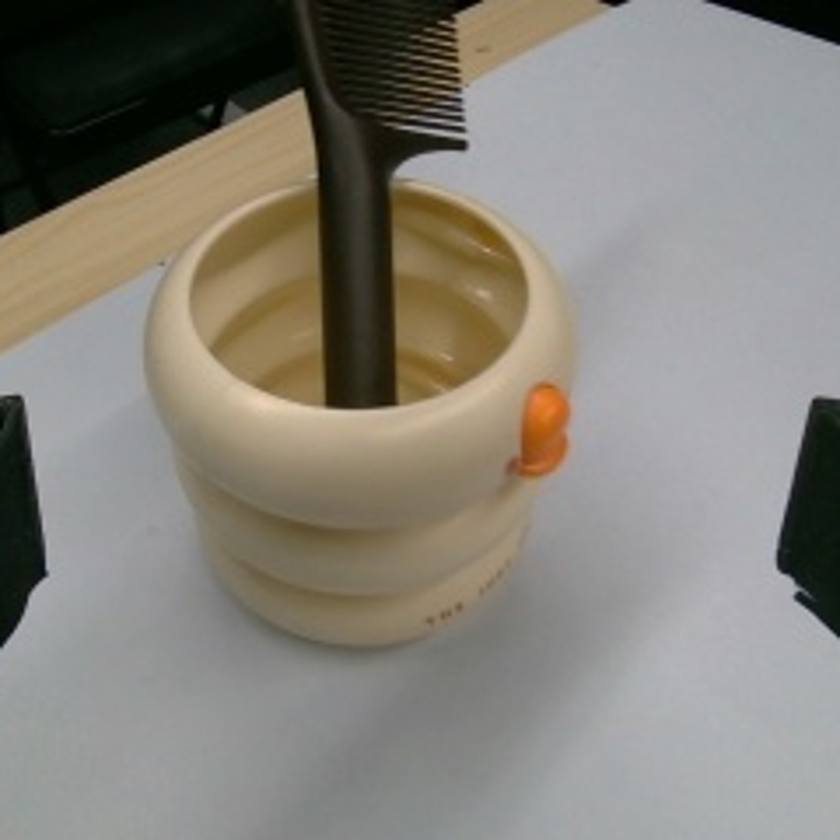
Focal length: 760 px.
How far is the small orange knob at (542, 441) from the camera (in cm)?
16.5
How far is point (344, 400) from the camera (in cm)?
19.1
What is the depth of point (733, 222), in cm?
34.3
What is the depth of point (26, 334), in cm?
33.4
